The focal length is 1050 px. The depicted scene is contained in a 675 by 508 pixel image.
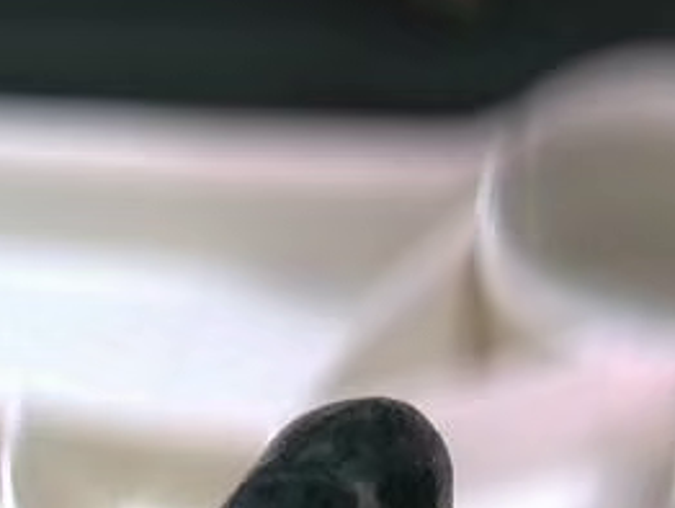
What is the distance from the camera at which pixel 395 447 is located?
0.284 ft

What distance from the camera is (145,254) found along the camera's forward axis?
214 millimetres

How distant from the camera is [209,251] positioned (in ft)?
0.68

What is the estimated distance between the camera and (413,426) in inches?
3.63

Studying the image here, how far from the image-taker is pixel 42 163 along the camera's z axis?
0.22m

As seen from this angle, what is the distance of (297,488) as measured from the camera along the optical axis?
7.5 centimetres

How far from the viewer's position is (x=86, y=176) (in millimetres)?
219
